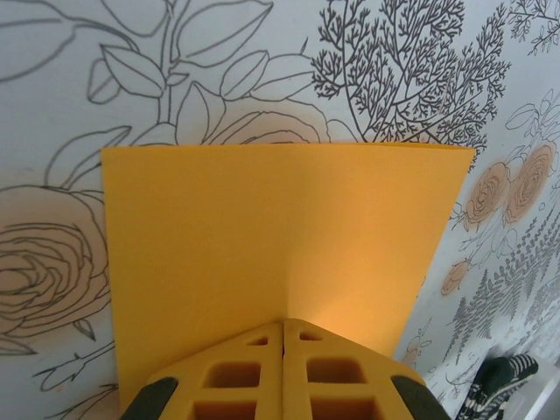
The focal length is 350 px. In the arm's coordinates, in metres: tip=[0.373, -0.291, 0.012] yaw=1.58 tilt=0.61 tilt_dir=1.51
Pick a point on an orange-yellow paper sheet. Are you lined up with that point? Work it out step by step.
Orange-yellow paper sheet: pixel (234, 240)
Where the gripper would land if it went straight down: (280, 335)
Gap right in the picture ≈ -0.012 m
Gap up in the picture ≈ 0.036 m
Picture right, in the arm's axes = (cos(yaw), sin(yaw)) = (cos(1.58), sin(1.58)) = (-0.009, 1.000)
Picture up, in the arm's axes = (-sin(yaw), cos(yaw)) = (-1.000, -0.009)
Move = gap right · picture right + gap up · picture up = -0.012 · (-0.009, 1.000) + 0.036 · (-1.000, -0.009) = (-0.036, -0.012) m
Goal = tip + move = (0.373, -0.291) + (-0.036, -0.012) = (0.337, -0.303) m
Distance to move = √((-0.036)² + (-0.012)²) = 0.038 m
Lined up (within 0.02 m)? 0.038 ≥ 0.02, so no
